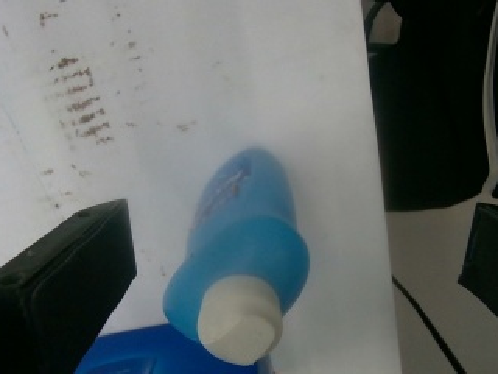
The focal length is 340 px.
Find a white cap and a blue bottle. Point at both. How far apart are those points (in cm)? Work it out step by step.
White cap: at (238, 323), depth ~ 11.8 cm
Blue bottle: at (237, 284), depth ~ 13.1 cm
Offset across the image ~ 1.0 cm
Depth offset = 13.1 - 11.8 = 1.3 cm
Straight-line distance = sqrt(offset across the image**2 + depth offset**2) = sqrt(1.0**2 + 1.3**2) = 1.6 cm
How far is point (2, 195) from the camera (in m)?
0.30
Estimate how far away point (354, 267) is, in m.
0.34
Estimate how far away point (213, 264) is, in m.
0.15
